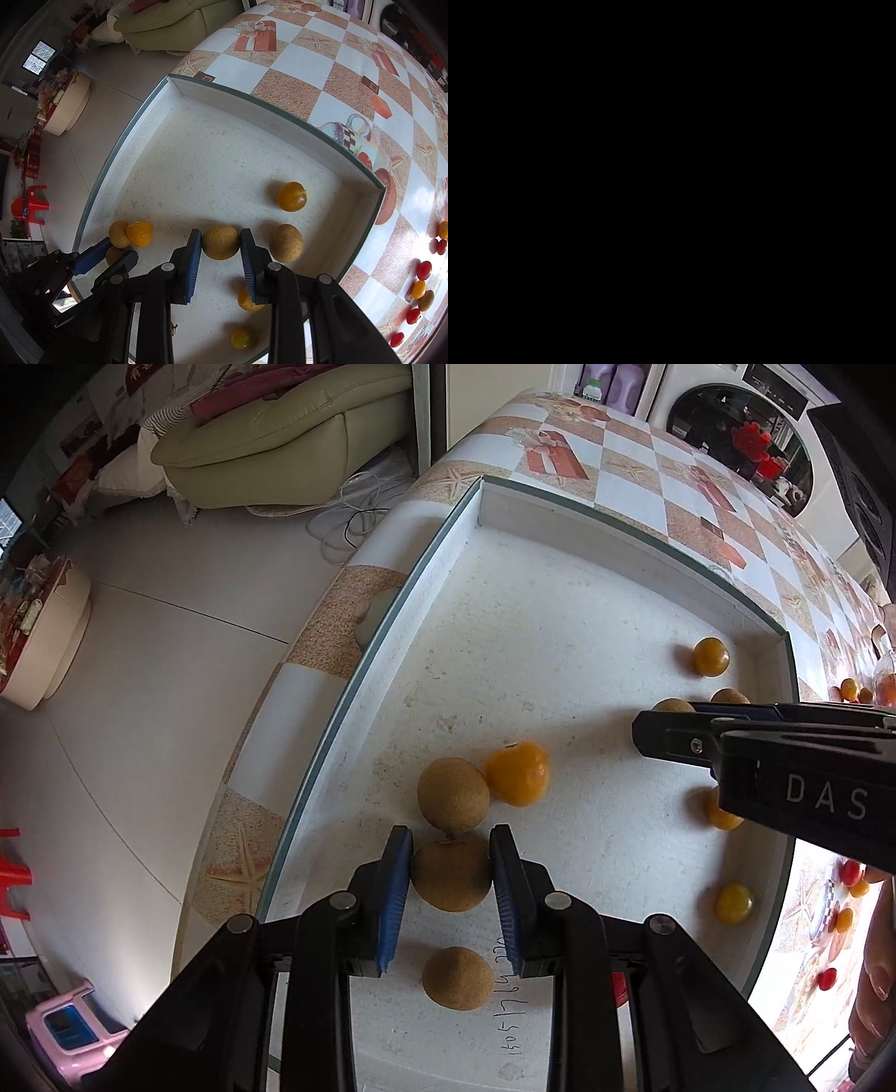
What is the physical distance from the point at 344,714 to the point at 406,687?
1.63 inches

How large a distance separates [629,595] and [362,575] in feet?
0.485

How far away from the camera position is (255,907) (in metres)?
0.124

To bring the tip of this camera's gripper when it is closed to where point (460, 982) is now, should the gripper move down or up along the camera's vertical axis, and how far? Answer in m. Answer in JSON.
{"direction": "down", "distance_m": 0.047}

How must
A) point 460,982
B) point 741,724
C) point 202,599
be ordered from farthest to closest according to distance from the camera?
point 202,599
point 460,982
point 741,724

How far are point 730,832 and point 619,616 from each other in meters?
0.128

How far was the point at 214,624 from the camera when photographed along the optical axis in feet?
2.733

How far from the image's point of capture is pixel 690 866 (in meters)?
0.127

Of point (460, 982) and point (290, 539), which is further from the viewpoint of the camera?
point (290, 539)

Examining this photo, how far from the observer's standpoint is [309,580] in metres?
0.861

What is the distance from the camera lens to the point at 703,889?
0.124m

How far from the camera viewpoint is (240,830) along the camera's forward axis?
0.434ft

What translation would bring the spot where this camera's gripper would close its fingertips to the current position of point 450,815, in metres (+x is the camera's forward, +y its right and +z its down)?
(-0.020, 0.000, -0.013)

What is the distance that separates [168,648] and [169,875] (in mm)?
711

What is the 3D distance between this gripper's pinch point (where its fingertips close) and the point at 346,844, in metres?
0.042

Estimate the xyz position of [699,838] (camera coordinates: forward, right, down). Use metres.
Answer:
(0.131, 0.119, 0.044)

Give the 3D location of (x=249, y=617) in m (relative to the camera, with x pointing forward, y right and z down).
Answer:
(0.833, -0.584, -0.371)

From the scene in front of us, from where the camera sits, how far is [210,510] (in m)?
1.000

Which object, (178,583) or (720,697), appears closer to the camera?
(720,697)

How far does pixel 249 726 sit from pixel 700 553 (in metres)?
0.328

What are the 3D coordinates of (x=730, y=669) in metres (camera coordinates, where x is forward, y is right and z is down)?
(0.155, 0.170, -0.047)

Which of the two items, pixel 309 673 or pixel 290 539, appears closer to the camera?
pixel 309 673

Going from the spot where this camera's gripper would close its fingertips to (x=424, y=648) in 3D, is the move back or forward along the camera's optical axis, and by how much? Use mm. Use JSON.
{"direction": "forward", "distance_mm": 23}

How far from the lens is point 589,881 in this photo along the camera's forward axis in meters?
0.127

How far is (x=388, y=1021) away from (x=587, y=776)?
0.450ft

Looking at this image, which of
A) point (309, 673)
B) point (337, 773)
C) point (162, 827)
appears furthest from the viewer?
point (162, 827)

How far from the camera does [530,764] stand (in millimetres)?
116
